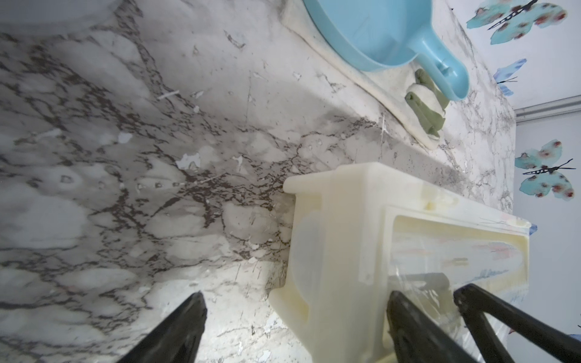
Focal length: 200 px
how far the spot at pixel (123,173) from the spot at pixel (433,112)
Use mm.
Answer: About 317 mm.
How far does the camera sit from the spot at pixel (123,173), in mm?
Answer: About 100 mm.
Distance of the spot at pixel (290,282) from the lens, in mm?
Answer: About 140 mm.
